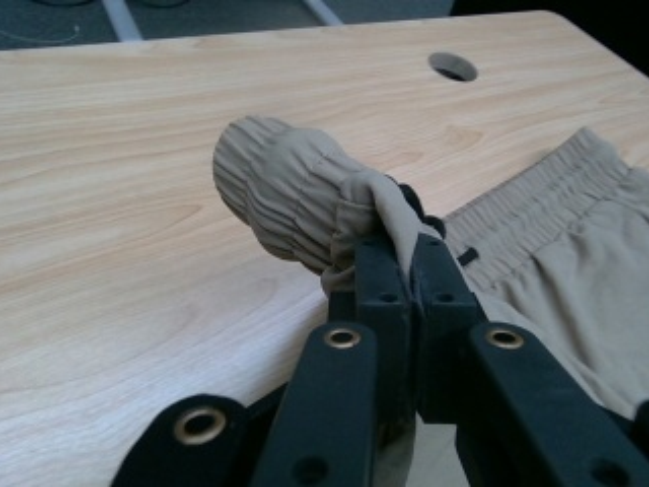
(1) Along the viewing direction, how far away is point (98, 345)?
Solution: Roughly 20.1 cm.
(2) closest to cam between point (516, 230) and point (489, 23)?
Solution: Point (516, 230).
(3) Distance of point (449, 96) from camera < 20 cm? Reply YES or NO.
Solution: NO.
